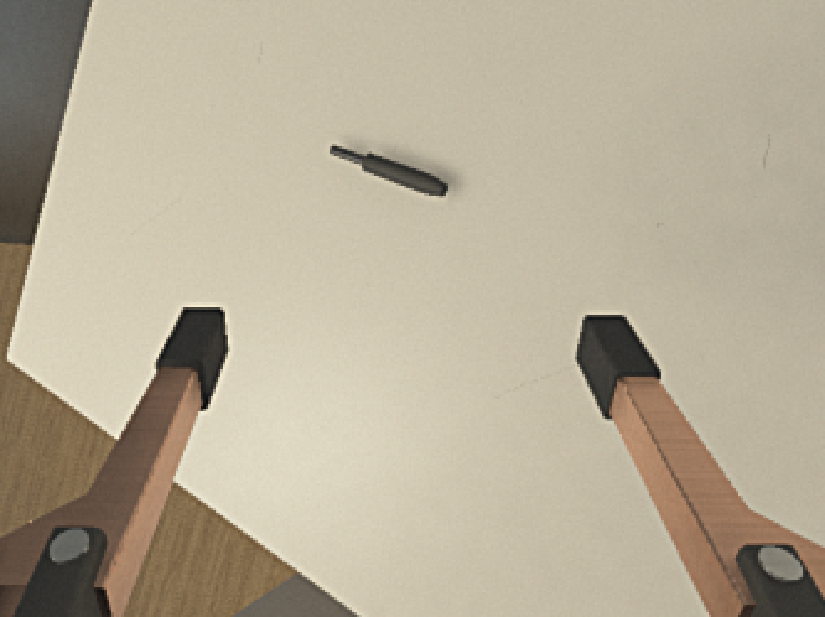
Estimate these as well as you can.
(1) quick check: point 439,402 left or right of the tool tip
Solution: Right.
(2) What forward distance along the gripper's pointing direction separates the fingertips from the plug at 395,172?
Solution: About 11.0 centimetres.
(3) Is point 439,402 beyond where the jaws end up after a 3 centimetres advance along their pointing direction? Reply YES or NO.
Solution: YES
